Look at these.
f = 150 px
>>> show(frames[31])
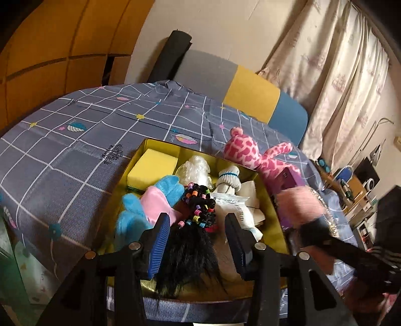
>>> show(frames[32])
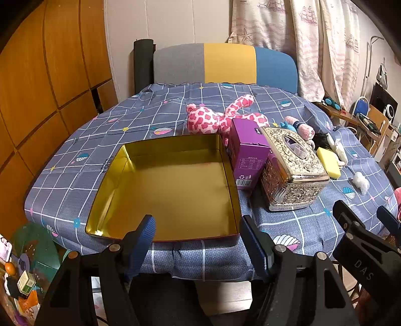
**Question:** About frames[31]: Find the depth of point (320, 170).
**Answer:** Approximately 1.002 m.

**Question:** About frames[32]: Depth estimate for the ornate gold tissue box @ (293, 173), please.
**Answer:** Approximately 0.213 m.

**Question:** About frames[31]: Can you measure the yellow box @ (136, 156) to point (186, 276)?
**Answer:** Approximately 0.211 m.

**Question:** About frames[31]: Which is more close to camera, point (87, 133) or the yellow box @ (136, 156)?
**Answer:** The yellow box @ (136, 156).

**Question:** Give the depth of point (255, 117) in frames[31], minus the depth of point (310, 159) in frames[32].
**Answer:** 0.769 m.

